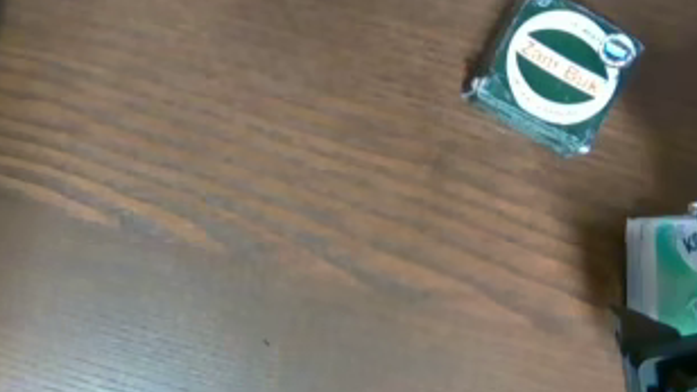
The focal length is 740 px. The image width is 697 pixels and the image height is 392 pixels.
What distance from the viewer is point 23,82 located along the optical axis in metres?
0.364

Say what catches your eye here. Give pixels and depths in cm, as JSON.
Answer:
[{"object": "green-and-white round label", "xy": [557, 66], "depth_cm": 38.7}]

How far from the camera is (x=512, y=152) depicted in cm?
40.4

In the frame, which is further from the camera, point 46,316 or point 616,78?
point 616,78

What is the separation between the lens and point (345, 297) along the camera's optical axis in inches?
15.13

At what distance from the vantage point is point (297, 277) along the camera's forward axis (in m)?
0.381

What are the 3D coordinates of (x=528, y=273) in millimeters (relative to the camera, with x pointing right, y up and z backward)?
(90, -40, -401)

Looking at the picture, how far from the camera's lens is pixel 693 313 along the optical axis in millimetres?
379

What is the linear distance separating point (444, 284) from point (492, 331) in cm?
3.4

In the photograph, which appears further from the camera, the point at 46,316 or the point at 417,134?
the point at 417,134

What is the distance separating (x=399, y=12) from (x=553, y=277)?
159 mm

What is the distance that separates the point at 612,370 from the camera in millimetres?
404

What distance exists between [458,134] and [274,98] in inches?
3.82

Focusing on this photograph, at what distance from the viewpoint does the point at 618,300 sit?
40.8cm

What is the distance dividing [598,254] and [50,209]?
285mm

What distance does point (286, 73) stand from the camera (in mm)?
387

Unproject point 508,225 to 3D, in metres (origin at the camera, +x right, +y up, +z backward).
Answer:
(0.080, -0.016, -0.401)
